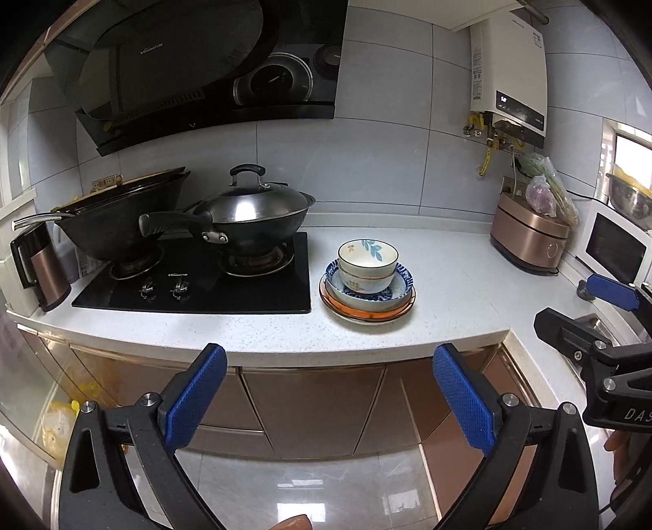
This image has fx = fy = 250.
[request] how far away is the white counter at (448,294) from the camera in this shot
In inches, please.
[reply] 24.9 inches
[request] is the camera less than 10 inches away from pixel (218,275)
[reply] no
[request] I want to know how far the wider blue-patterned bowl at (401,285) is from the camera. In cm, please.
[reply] 55.3 centimetres
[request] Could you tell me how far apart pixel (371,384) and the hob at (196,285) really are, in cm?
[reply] 53.2 centimetres
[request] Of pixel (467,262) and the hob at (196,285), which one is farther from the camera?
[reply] pixel (467,262)
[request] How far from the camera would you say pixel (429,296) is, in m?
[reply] 0.623 metres
